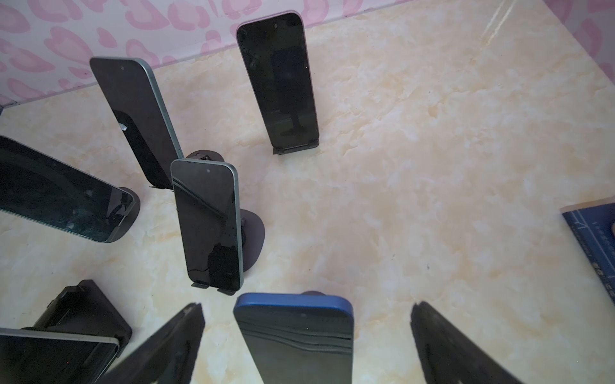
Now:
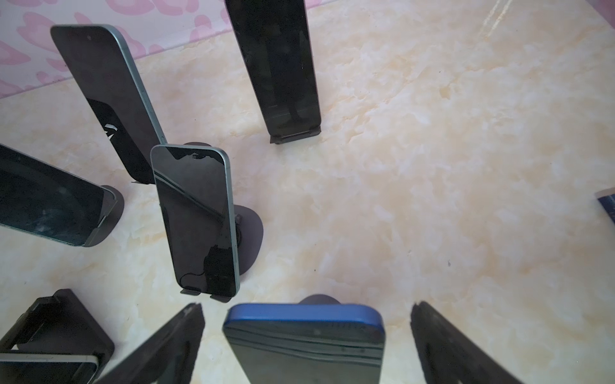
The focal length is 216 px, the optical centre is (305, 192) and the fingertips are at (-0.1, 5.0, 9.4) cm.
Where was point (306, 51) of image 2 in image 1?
[305, 74]
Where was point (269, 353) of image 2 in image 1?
[269, 342]
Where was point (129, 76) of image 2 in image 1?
[154, 99]
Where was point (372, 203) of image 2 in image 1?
[362, 211]
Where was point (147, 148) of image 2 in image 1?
[165, 158]
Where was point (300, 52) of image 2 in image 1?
[300, 77]
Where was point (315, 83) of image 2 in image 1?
[313, 101]
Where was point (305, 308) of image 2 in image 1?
[296, 296]
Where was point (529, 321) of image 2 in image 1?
[495, 320]
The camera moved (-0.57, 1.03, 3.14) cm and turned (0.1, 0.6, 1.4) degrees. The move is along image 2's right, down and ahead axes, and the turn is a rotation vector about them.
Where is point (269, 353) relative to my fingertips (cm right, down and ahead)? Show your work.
Same point in image 1: (269, 342)
Lens distortion: small, but non-square pixels can throw off triangulation
Depth ≈ 10.0 cm
Right of the camera ≈ -1.7 cm
Down from the camera ≈ 7.0 cm
From the fingertips = (right, down, depth) − fingertips = (-1.7, 7.0, 10.0) − (-0.1, 5.0, 9.4) = (-1.6, 2.0, 0.6) cm
Is that point where the fingertips would close? no
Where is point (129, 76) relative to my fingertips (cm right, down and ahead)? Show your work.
Same point in image 1: (154, 99)
Lens distortion: small
Corrected for the turn = (154, 99) rotated by (-0.1, -0.6, -1.4) degrees = (148, 103)
Disparity in y = 103 − 76 = 27 px
Pixels from centre = 103 − 192 = -89 px
Depth = (focal length × move down − pixels from centre × move ahead) / disparity = (216 × 1.03 − (-89) × 3.14) / 27 = (222.48 − (-279.46)) / 27 = 501.94 / 27 = 18.6 cm
Right of the camera ≈ -15.2 cm
Down from the camera ≈ -9.5 cm
From the fingertips = (right, down, depth) − fingertips = (-15.2, -9.5, 18.6) − (-0.1, 5.0, 9.4) = (-15.1, -14.5, 9.2) cm
Is that point where the fingertips would close? no
